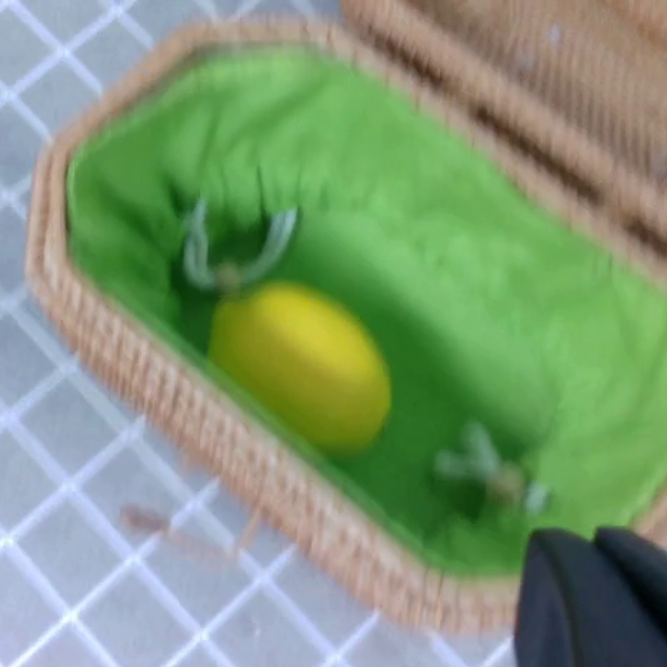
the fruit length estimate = 0.09 m
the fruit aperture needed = 0.06 m
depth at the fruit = 0.41 m
